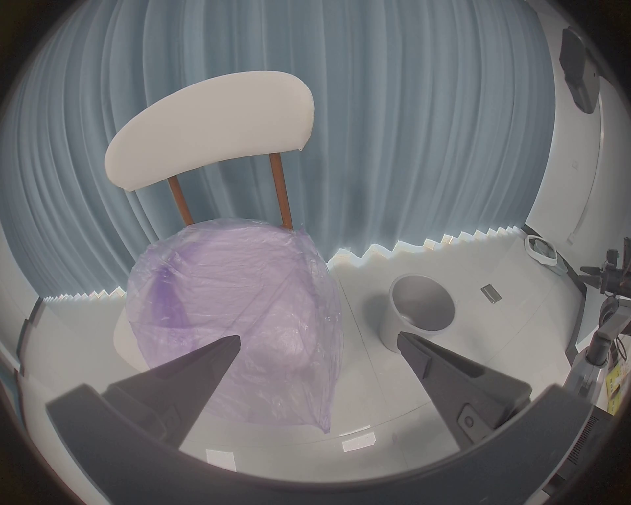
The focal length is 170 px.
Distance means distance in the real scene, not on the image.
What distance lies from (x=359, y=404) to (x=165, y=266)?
0.657 meters

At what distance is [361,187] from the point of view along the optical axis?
698 millimetres

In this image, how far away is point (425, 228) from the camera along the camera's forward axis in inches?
34.79

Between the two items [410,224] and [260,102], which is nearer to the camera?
[260,102]

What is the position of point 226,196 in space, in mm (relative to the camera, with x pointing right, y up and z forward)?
(-332, 212, 571)

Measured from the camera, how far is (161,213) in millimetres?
538

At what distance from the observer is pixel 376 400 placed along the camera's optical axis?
0.434 metres

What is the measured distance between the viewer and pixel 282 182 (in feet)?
1.404

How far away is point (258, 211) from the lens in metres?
0.676

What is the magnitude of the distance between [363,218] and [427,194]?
1.309 ft

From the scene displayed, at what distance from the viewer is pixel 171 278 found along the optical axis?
0.251m

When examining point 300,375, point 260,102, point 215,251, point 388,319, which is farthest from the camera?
point 388,319

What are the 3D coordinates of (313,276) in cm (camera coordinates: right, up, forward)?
(-0.3, -4.1, 29.0)

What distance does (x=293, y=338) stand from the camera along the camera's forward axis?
0.202 m

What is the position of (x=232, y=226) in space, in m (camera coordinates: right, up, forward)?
(-0.192, 0.062, 0.369)

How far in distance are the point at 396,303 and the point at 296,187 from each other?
2.031 ft

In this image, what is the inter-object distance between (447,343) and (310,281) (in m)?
0.699

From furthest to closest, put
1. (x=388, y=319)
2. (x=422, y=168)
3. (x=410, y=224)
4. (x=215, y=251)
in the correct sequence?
1. (x=410, y=224)
2. (x=422, y=168)
3. (x=388, y=319)
4. (x=215, y=251)

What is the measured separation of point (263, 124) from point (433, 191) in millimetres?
870

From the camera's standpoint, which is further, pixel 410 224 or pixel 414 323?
pixel 410 224

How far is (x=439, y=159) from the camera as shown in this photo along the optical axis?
646 millimetres

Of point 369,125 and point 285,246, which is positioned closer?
point 285,246

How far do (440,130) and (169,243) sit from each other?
3.538 ft
